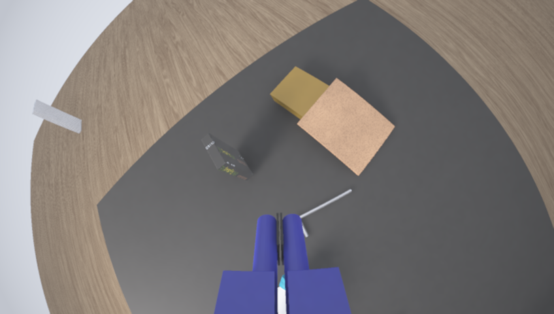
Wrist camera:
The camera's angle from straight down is 22°.
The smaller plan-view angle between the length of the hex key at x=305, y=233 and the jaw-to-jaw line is 24°.
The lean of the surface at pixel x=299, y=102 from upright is 90°.
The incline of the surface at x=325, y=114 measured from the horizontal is 14°.
